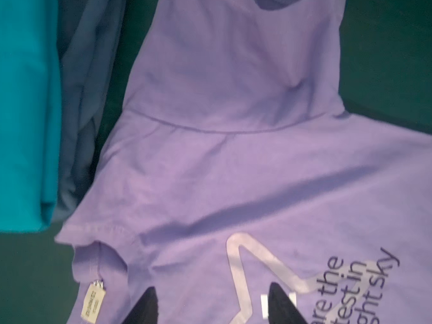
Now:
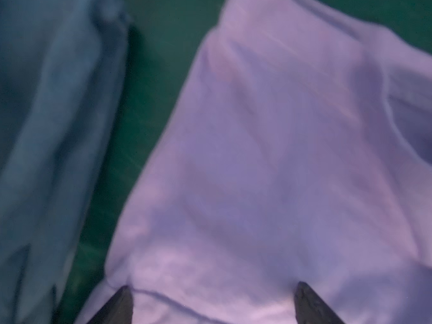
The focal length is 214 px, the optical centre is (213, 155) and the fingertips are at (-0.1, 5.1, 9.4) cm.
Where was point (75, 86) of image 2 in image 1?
out of view
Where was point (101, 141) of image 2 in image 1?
[116, 31]
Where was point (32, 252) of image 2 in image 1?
[85, 90]
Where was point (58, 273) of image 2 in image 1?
[96, 108]
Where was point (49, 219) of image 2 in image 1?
[92, 71]
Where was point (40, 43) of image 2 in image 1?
out of view
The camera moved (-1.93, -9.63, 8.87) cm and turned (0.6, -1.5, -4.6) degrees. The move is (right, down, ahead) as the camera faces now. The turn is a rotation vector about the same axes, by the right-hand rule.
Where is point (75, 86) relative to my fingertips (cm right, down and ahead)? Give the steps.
In image 1: out of view, so can't triangulate
Depth by eye ≈ 7.5 cm
Right of the camera = (x − centre x) × depth / focal length = (75 − 213) × 7.5 / 214 = -4.8 cm
Down from the camera = (y − centre y) × depth / focal length = (86 − 155) × 7.5 / 214 = -2.4 cm
From the fingertips = (right, down, depth) − fingertips = (-4.8, -2.4, 7.5) − (-0.1, 5.1, 9.4) = (-4.7, -7.5, -1.9) cm
Is that point where the fingertips would close? no
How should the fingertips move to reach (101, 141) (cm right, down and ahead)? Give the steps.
In image 1: (116, 31)
Lens distortion: small, but non-square pixels can throw off triangulation
Depth by eye ≈ 9.5 cm
Right of the camera = (x − centre x) × depth / focal length = (101 − 213) × 9.5 / 214 = -5.0 cm
Down from the camera = (y − centre y) × depth / focal length = (141 − 155) × 9.5 / 214 = -0.6 cm
From the fingertips = (right, down, depth) − fingertips = (-5.0, -0.6, 9.5) − (-0.1, 5.1, 9.4) = (-4.9, -5.7, 0.1) cm
Is that point where the fingertips would close? no
